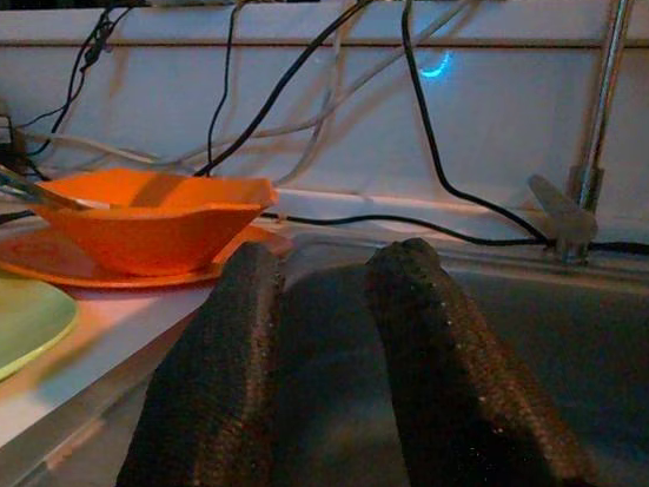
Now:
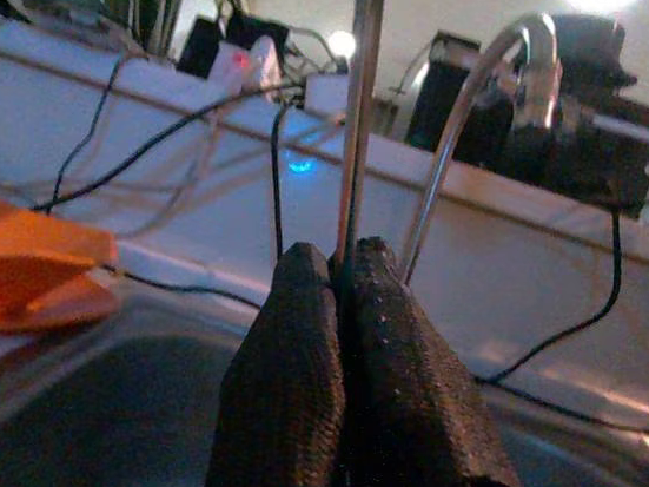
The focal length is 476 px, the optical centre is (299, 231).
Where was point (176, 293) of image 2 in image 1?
[339, 226]
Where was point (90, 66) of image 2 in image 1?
[209, 27]
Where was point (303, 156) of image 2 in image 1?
[440, 51]
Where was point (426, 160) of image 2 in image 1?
[599, 10]
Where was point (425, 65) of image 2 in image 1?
out of view
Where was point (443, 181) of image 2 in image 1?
[627, 29]
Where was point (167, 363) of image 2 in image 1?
[347, 292]
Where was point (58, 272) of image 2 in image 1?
[232, 222]
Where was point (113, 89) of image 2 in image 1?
[234, 42]
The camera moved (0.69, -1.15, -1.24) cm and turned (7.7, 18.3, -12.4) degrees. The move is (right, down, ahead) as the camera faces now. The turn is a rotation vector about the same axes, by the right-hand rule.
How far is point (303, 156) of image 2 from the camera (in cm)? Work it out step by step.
Match in image 1: (440, 51)
Lens distortion: small
With the camera's turn undone = (440, 51) rotated by (-7.7, -18.3, 12.4) degrees = (308, 143)
Disparity in y = 143 − 156 = -13 px
Pixels from centre = 143 − 231 = -88 px
Depth = (focal length × move down − pixels from centre × move ahead) / disparity = (476 × (-1.15) − (-88) × (-1.24)) / (-13) = (-547.4 − 109.12) / (-13) = -656.52 / (-13) = 50.5 cm
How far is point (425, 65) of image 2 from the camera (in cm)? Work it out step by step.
Match in image 1: out of view, so can't triangulate
Estimated depth ≈ 62.9 cm
